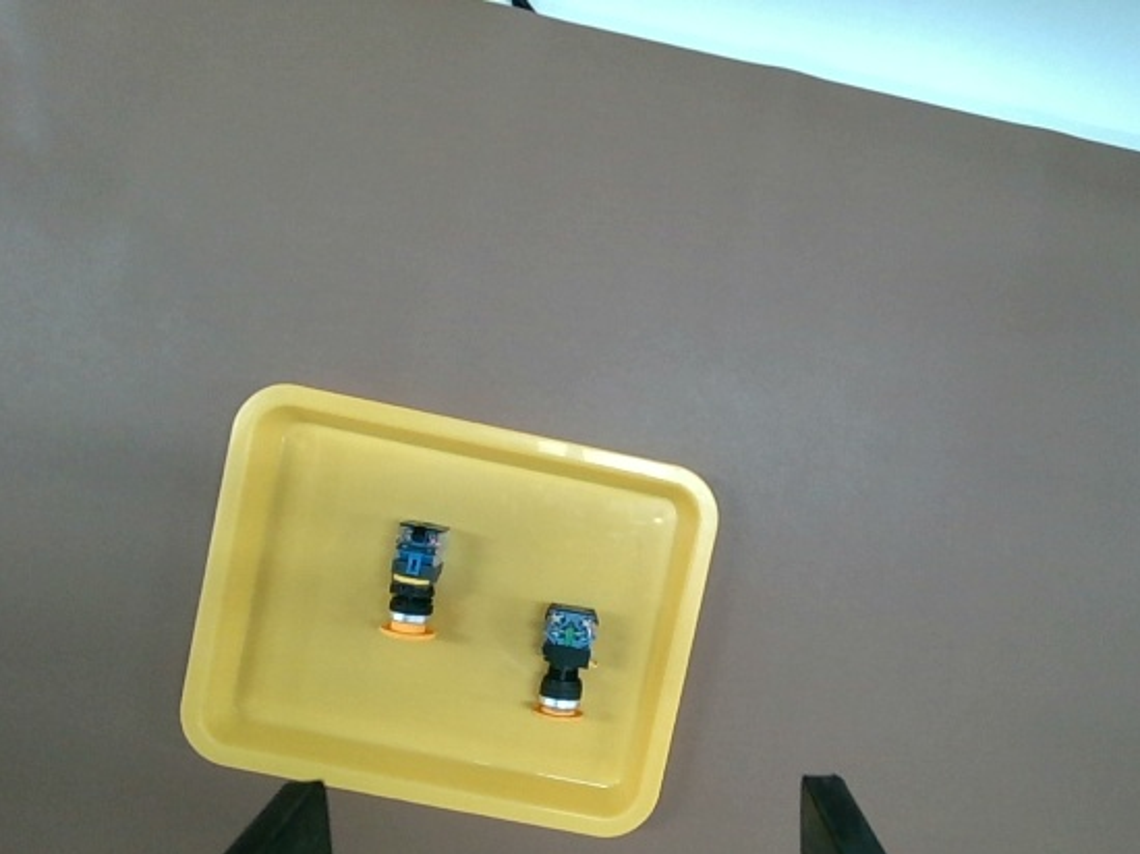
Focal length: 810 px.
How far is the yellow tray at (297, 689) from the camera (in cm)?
55.2
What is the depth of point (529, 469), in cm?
56.7
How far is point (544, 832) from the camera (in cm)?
58.1
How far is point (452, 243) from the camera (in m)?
0.560
